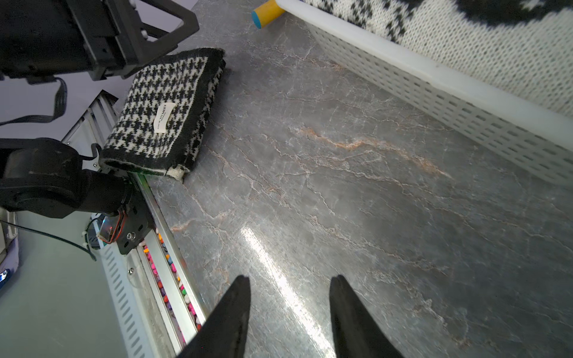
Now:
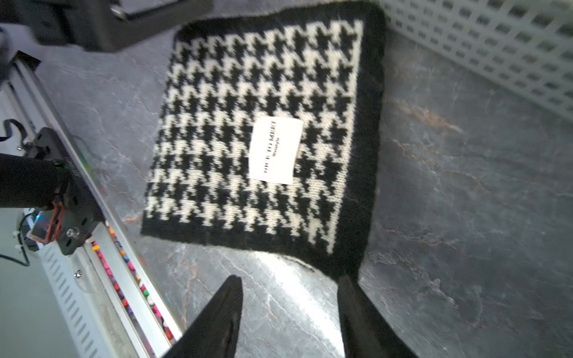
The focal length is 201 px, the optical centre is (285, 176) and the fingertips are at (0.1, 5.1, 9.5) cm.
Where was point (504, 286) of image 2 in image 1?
[487, 310]
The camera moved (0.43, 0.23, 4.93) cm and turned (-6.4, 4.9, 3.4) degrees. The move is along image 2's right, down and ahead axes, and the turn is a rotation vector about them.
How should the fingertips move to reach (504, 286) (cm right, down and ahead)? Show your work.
Same point in image 1: (487, 310)
Lens distortion: small
Without the rotation = (487, 310) rotated by (6.4, -4.9, -3.4) degrees = (451, 261)
Shift in x = 451 − 504 = -53 px
Pixels from centre = 451 − 285 = 166 px
Depth = (focal length × move right − pixels from centre × move ahead) / shift = (201 × 0.43 − 166 × 4.93) / (-53) = (86.43 − 818.38) / (-53) = -731.95 / (-53) = 13.8 cm
Right of the camera ≈ 15.1 cm
Down from the camera ≈ 7.1 cm
From the fingertips = (right, down, depth) − fingertips = (15.1, 7.1, 13.8) − (0.1, 5.1, 9.5) = (15.0, 2.0, 4.3) cm
Between the fingers? no
